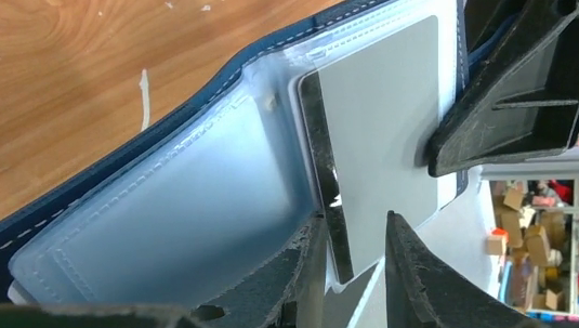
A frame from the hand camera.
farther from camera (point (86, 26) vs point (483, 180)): point (483, 180)
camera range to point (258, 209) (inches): 5
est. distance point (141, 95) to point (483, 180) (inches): 28
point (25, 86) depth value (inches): 8
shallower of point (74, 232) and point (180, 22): point (74, 232)
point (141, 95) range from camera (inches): 9
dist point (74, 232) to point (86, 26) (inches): 5
